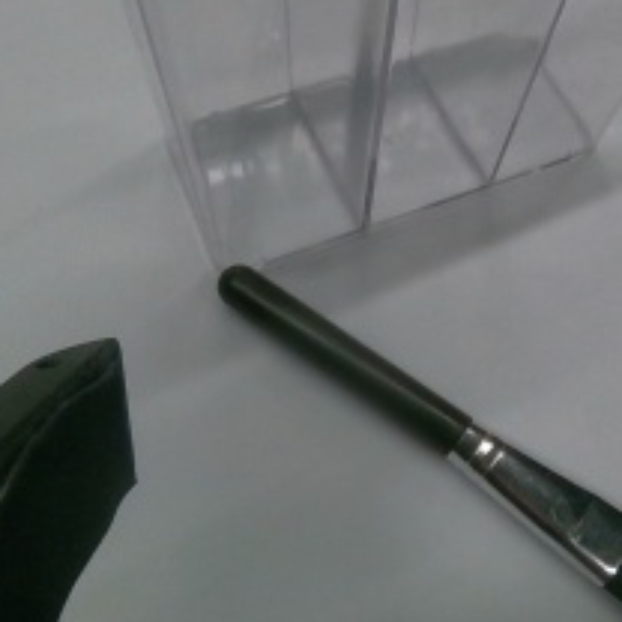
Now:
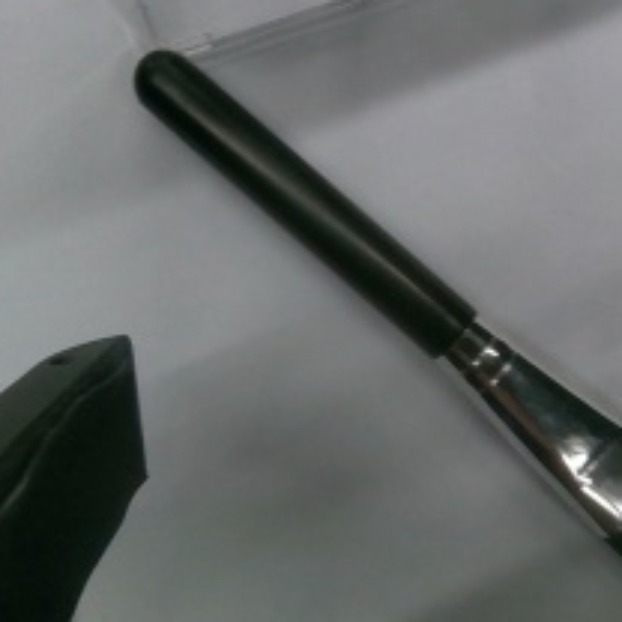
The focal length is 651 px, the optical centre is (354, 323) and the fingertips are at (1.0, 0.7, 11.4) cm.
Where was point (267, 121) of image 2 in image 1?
[312, 306]
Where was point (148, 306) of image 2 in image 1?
[218, 440]
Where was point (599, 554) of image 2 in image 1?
[599, 601]
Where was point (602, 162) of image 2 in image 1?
[539, 318]
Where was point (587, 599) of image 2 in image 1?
out of view
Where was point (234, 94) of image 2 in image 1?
[287, 290]
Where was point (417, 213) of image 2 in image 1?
[419, 361]
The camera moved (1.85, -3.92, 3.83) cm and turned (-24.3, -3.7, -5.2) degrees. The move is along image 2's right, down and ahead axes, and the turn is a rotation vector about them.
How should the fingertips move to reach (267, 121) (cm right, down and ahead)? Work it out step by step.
Match in image 1: (312, 306)
Lens distortion: small
Without the rotation = (312, 306) rotated by (24.3, 3.7, 5.2) degrees = (368, 7)
Parallax in y = 7 - 121 = -114 px
Pixels from centre = 7 - 323 = -316 px
Depth = (focal length × move down - pixels from centre × move ahead) / parallax = (651 × (-3.92) - (-316) × 3.83) / (-114) = (-2551.92 - (-1210.28)) / (-114) = -1341.64 / (-114) = 11.8 cm
Right of the camera = (x - centre x) × depth / focal length = (267 - 354) × 11.8 / 651 = -1.6 cm
Down from the camera = (y - centre y) × depth / focal length = (121 - 323) × 11.8 / 651 = -3.7 cm
Offset = (right, down, depth) - fingertips = (-1.6, -3.7, 11.8) - (1.0, 0.7, 11.4) = (-2.6, -4.4, 0.4) cm
Would the fingertips close on that exact spot? no
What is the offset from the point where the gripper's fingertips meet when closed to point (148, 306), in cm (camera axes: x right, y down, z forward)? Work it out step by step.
Match in image 1: (218, 440)
Lens distortion: small
Without the rotation = (218, 440) rotated by (24.3, 3.7, 5.2) degrees = (263, 149)
Parallax in y = 149 - 306 = -157 px
Pixels from centre = 149 - 323 = -174 px
Depth = (focal length × move down - pixels from centre × move ahead) / parallax = (651 × (-3.92) - (-174) × 3.83) / (-157) = (-2551.92 - (-666.42)) / (-157) = -1885.5 / (-157) = 12.0 cm
Right of the camera = (x - centre x) × depth / focal length = (148 - 354) × 12.0 / 651 = -3.8 cm
Down from the camera = (y - centre y) × depth / focal length = (306 - 323) × 12.0 / 651 = -0.3 cm
Offset = (right, down, depth) - fingertips = (-3.8, -0.3, 12.0) - (1.0, 0.7, 11.4) = (-4.8, -1.0, 0.6) cm
Would the fingertips close on that exact spot? maybe
